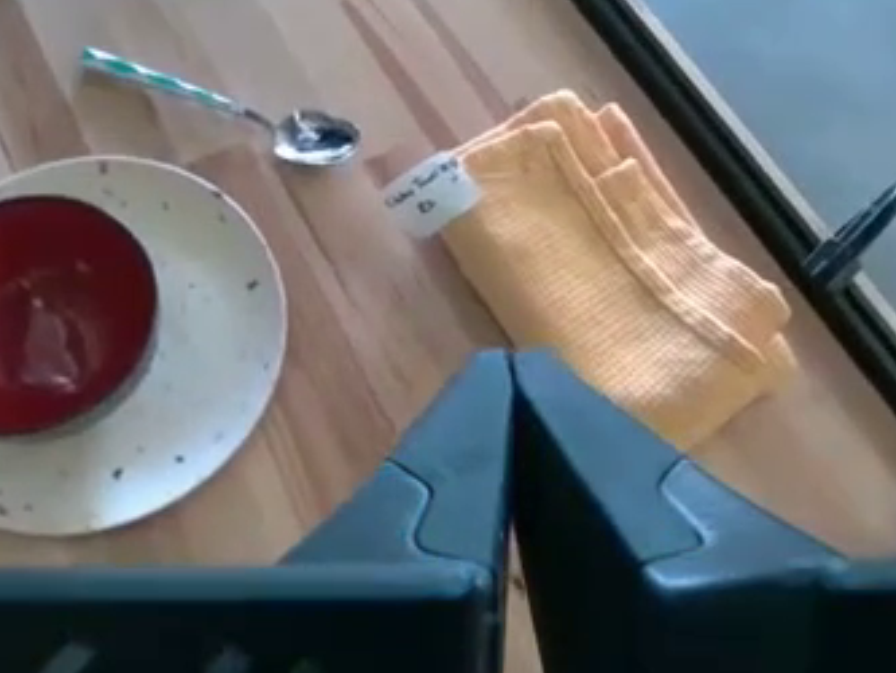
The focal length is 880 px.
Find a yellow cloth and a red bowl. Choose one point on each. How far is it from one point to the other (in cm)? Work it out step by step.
Yellow cloth: pixel (606, 284), depth ≈ 47.0 cm
Red bowl: pixel (25, 300), depth ≈ 42.8 cm
Offset in the image plane ≈ 29.3 cm
Depth offset = 47.0 − 42.8 = 4.2 cm
Distance = √(offset in the image plane² + depth offset²) = √(29.3² + 4.2²) = 29.6 cm
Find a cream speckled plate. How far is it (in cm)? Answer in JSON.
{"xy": [73, 485], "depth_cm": 42.0}
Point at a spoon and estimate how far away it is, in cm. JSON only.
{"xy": [313, 135], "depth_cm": 51.9}
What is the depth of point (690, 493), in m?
0.069
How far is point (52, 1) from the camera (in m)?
0.551
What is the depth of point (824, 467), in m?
0.466
